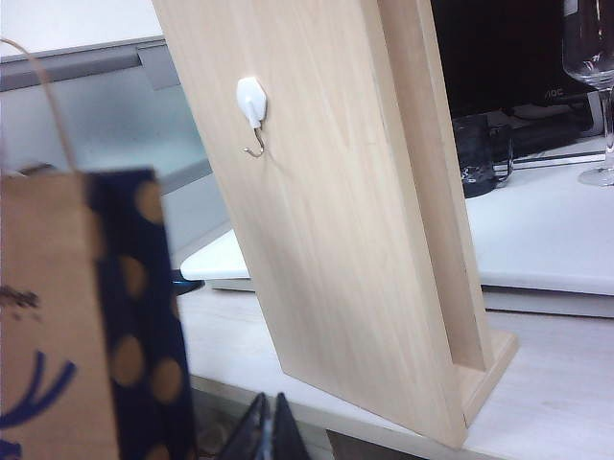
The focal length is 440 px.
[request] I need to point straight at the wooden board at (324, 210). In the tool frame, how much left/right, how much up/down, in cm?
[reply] right by 1.3 cm, down by 7.1 cm
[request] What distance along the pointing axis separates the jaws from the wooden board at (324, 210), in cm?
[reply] roughly 21.3 cm
